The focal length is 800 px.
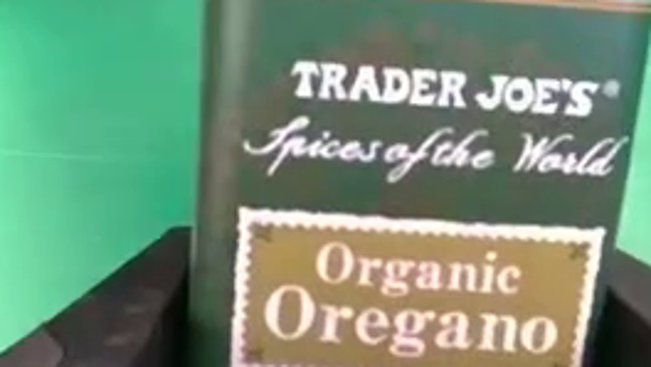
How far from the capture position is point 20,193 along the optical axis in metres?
0.204

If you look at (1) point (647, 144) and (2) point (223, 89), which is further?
(1) point (647, 144)

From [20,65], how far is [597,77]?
19.9 cm

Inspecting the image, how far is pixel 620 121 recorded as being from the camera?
7.2 cm

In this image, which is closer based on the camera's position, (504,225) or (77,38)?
(504,225)

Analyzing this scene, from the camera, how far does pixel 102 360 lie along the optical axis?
6.7cm

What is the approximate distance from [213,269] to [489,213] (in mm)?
26

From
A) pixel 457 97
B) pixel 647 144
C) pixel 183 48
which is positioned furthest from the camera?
pixel 183 48

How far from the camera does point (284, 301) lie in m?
0.075

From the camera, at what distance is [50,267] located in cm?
18.9

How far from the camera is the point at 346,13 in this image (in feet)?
0.223

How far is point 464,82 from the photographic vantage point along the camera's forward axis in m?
0.070

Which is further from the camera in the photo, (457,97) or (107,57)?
(107,57)

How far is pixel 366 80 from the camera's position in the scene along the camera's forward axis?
70 mm

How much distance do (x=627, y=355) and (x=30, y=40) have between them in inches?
8.06

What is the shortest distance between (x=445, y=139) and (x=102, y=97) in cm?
16.2

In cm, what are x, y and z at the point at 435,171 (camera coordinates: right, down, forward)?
(1.0, -0.1, 7.2)

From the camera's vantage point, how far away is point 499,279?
0.075 metres

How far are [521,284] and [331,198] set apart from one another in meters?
0.019

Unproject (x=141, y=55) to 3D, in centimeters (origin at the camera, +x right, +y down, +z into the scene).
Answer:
(-5.2, -3.6, 22.1)

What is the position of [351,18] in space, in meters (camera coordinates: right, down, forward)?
(0.002, -0.014, 0.068)

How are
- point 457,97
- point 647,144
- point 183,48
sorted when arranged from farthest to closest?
1. point 183,48
2. point 647,144
3. point 457,97
